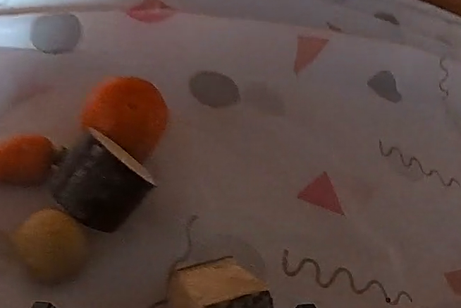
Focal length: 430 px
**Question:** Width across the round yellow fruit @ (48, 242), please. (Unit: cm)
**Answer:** 2.5

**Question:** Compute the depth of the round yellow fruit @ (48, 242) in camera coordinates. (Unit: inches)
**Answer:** 5.8

